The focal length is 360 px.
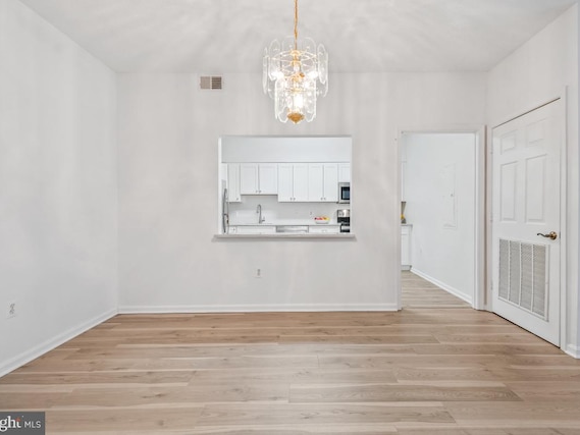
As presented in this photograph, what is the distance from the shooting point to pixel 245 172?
24.7 ft

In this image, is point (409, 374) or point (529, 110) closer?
point (409, 374)

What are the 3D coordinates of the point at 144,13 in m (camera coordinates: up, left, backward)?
(1.74, 1.24, -3.12)

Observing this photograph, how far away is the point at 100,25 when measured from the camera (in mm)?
3319

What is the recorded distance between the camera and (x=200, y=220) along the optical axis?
4.35 metres

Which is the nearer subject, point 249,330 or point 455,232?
point 249,330

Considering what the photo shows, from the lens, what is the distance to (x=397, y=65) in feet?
13.4

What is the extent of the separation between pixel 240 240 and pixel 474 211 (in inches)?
113

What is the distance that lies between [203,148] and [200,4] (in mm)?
1667

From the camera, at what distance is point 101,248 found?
4020 millimetres

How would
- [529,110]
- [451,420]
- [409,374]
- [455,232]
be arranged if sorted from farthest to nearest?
[455,232] → [529,110] → [409,374] → [451,420]

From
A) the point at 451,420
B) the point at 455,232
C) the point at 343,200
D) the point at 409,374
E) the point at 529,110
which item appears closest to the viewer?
the point at 451,420

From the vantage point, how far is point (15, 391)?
2.42 metres

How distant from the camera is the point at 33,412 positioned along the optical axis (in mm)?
2180

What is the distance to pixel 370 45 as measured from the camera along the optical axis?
3.59 m

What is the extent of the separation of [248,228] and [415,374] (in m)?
5.22

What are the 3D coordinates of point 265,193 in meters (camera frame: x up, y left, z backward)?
(0.51, 0.51, -7.55)

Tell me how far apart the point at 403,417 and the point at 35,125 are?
3508 mm

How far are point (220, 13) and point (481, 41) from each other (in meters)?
2.52

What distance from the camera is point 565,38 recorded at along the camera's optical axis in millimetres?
2980

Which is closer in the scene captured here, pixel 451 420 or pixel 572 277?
pixel 451 420

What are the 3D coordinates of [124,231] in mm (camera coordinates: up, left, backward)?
(-170, 1963, -4354)

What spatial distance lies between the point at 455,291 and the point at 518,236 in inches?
65.9
